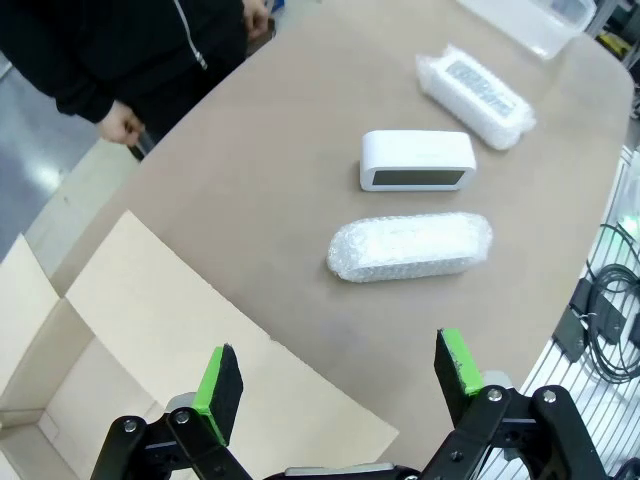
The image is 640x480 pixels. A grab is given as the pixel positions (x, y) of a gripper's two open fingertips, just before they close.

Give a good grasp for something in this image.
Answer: [[403, 213], [417, 281]]

